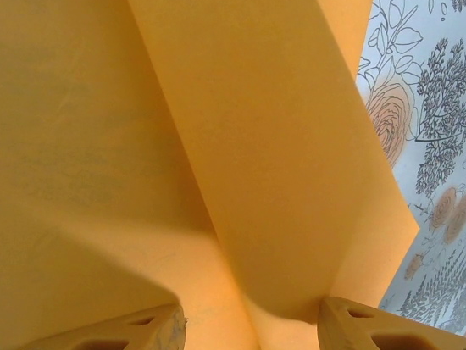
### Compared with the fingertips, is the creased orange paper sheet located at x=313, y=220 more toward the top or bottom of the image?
Top

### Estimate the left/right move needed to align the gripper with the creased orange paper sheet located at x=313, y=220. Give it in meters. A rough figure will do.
0.02 m right

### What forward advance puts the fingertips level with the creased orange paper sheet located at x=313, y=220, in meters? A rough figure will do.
About 0.01 m

